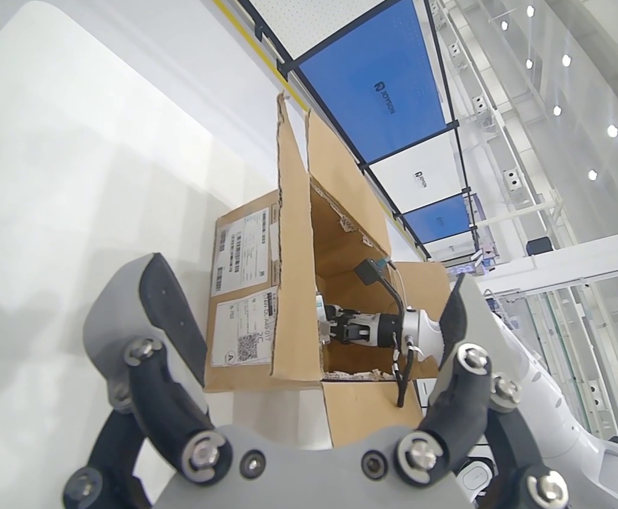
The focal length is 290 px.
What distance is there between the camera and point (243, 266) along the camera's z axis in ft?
1.101

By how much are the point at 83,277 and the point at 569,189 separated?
280.30 inches

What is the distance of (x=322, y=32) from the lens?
2072 millimetres

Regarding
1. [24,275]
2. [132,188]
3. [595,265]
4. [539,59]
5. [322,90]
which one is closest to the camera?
[24,275]

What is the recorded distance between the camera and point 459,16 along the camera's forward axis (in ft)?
19.773

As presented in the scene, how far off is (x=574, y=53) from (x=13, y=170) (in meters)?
7.361

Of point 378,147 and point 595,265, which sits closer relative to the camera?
point 378,147

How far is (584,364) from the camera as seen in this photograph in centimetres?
505.7

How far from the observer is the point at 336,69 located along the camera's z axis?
90.94 inches

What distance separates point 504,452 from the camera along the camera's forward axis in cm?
7.1

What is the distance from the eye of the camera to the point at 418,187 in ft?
12.094

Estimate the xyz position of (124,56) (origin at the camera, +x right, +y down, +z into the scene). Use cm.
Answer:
(-70.2, -75.5, 107.6)

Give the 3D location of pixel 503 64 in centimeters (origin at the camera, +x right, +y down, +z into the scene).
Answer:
(408.7, -403.1, 584.7)

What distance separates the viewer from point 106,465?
7.0 centimetres

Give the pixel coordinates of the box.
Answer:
(296, 243)

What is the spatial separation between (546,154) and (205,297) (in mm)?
7249

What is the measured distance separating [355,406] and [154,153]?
38.0 cm

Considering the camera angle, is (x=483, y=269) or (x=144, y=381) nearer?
(x=144, y=381)
